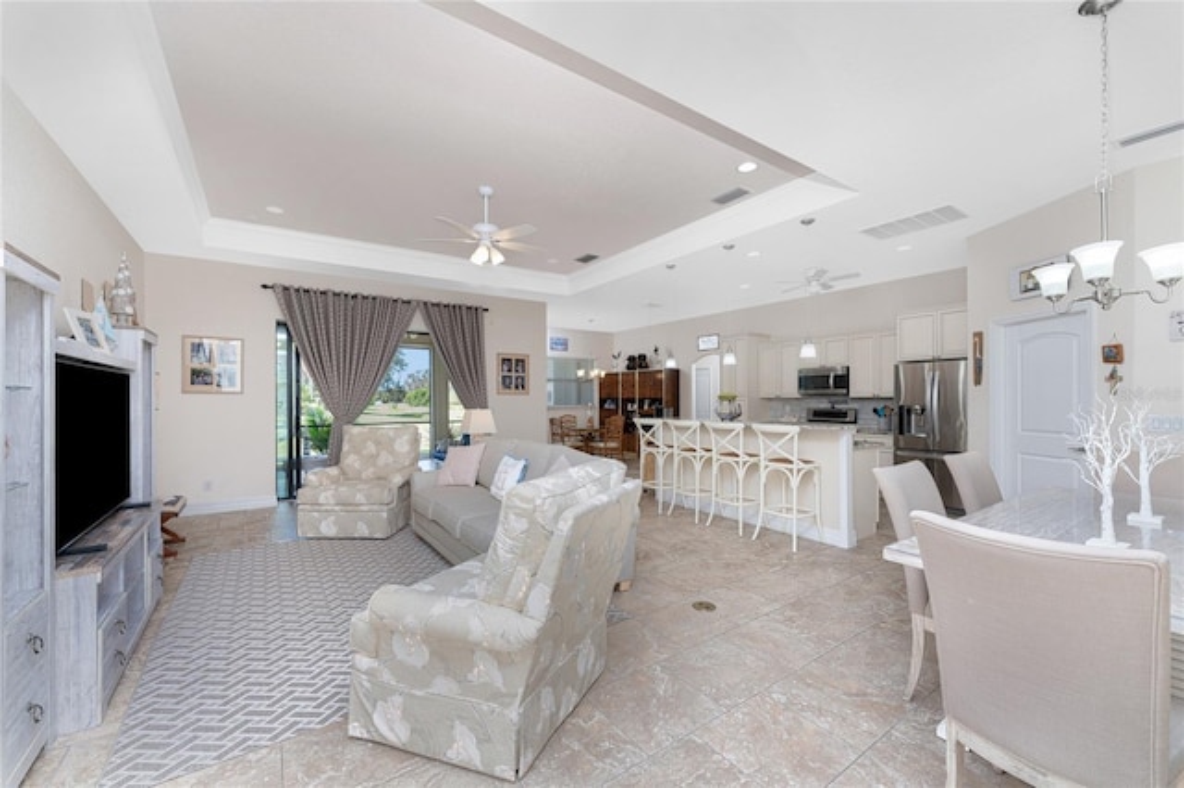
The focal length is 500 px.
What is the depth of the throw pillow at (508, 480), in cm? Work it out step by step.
Endpoints: (515, 458), (500, 500)
Real span ≈ 36.3 cm
Apparent span = sqrt((515 - 500)^2 + (500 - 458)^2) = 45 px
Distance from the camera = focal length * real span / apparent span = 500 * 36.3 / 45 = 403.3 cm
